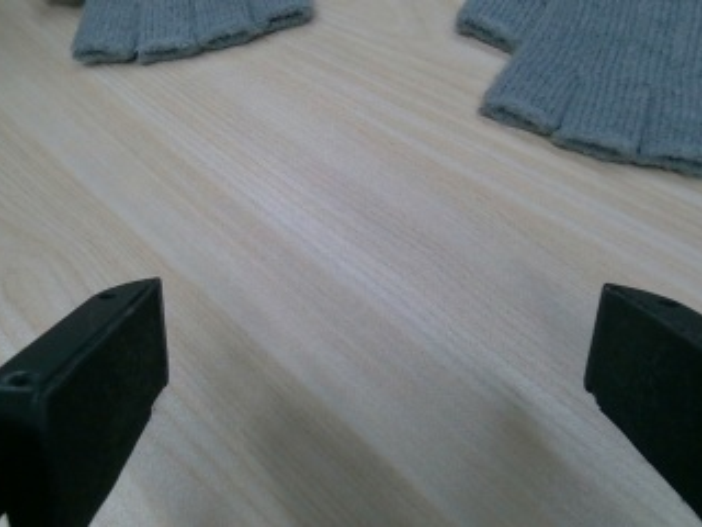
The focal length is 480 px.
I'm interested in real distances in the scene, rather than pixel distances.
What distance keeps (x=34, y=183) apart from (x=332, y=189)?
10.3 centimetres

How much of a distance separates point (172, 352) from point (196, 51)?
12.0 cm

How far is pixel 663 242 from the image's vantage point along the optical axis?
141mm

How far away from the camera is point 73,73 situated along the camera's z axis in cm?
18.1

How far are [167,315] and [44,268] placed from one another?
44mm

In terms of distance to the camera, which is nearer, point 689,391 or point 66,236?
point 689,391

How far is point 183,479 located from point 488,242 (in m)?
0.104

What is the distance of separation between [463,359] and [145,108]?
140 mm

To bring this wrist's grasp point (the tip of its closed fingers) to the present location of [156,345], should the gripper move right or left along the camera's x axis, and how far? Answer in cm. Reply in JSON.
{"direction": "left", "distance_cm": 3.9}

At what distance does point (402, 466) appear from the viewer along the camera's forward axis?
0.376 ft

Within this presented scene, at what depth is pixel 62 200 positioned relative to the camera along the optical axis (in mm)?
153

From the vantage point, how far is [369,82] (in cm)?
17.3

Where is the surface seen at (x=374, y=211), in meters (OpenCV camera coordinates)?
(0.007, -0.016, 0.148)

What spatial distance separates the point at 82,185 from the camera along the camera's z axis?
6.13 inches

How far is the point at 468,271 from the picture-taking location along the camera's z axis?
0.138 metres

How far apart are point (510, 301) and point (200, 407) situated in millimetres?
88

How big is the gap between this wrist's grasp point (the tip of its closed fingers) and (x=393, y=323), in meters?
0.022

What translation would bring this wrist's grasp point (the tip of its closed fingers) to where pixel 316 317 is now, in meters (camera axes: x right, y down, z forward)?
(-0.013, 0.006, 0.020)

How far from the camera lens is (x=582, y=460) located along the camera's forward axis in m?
0.114

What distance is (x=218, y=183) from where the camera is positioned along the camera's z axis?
0.154 meters

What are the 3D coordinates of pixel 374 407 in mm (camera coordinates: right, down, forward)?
(6, 36, 121)

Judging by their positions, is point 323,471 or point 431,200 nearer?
point 323,471

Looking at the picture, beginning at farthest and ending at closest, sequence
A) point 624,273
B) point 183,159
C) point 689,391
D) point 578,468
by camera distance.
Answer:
point 183,159
point 624,273
point 578,468
point 689,391

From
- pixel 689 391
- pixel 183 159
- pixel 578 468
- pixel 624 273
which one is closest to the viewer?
pixel 689 391

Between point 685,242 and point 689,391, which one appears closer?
point 689,391

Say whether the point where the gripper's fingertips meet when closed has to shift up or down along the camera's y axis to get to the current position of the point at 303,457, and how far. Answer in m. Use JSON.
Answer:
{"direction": "down", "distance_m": 0.039}

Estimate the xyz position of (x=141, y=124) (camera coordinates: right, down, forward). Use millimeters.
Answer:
(-76, -50, 168)
